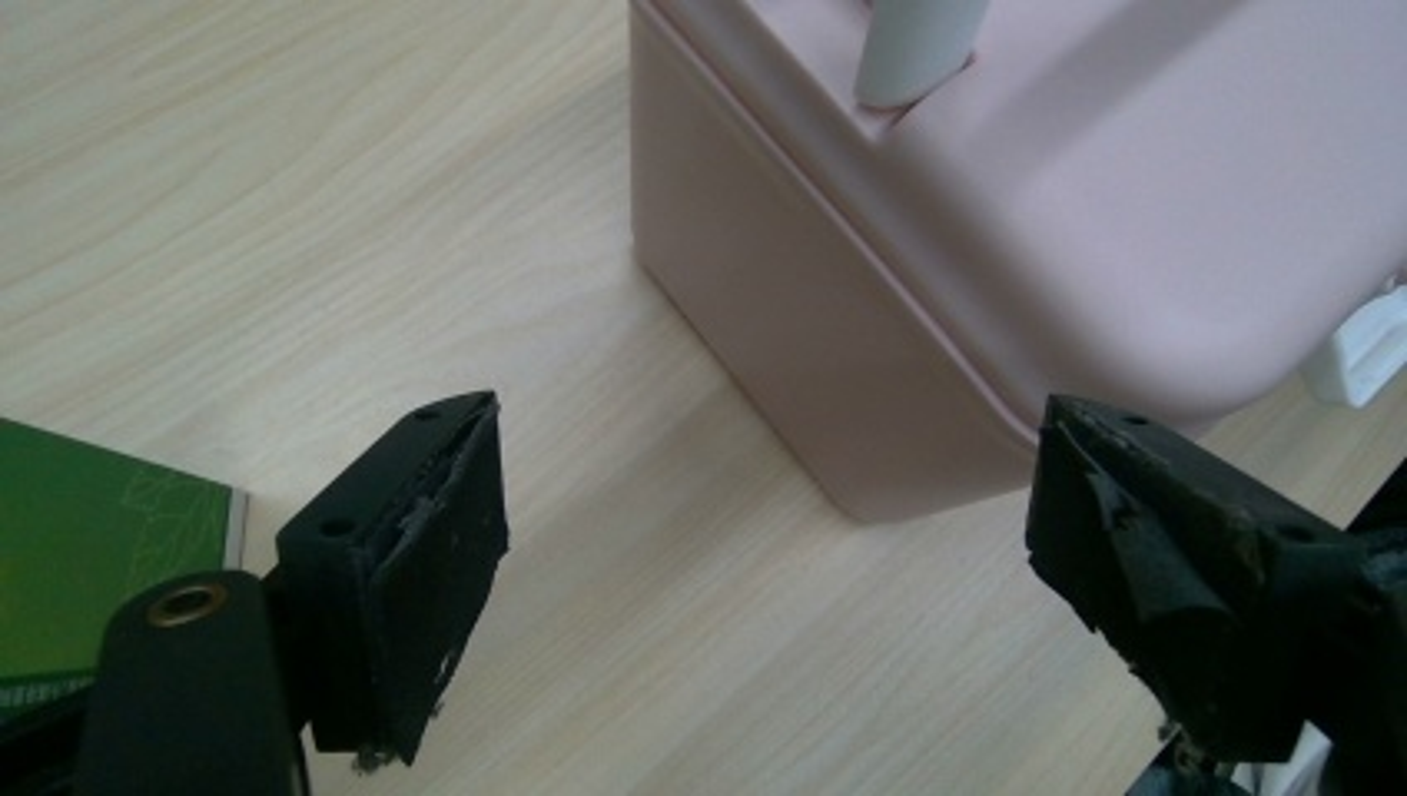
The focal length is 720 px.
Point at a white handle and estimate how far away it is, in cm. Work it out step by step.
Pixel: (920, 34)
Edges: (864, 54), (967, 54)
Size in pixels = 967 - 864 = 103 px
Actual size ≈ 1.6 cm
Distance = focal length * actual size / size in pixels = 720 * 1.6 / 103 = 11.2 cm
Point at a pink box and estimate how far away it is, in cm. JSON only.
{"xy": [1100, 230], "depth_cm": 11.1}
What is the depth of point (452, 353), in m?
0.252
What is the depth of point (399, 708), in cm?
6.9
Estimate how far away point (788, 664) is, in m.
0.232
